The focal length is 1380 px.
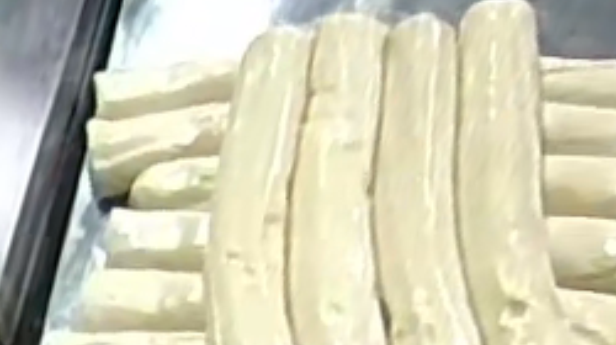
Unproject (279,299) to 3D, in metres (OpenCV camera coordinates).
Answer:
(-0.016, 0.070, 0.762)

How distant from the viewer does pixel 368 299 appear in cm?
77.3

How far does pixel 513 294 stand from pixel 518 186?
0.364ft

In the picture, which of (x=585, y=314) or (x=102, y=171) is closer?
(x=585, y=314)

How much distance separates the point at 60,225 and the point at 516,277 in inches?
12.07

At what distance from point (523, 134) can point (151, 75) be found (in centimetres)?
25.3

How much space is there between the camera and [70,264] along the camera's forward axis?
2.894 feet

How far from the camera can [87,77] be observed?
0.947 m

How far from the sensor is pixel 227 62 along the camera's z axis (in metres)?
0.958

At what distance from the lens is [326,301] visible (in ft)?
2.508

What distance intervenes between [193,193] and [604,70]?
0.928ft

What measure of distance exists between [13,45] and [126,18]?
0.096 meters

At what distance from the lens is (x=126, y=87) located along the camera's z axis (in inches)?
37.05

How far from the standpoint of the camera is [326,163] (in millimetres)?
836

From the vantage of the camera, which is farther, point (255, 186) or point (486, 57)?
point (486, 57)

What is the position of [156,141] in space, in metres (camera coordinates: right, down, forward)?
(-0.101, -0.021, 0.916)

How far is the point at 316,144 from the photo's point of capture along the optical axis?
0.845 m

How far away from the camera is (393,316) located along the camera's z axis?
0.767m

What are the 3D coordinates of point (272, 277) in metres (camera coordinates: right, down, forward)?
(-0.020, 0.059, 0.776)

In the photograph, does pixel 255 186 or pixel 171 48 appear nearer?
pixel 255 186

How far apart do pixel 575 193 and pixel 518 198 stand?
0.038m
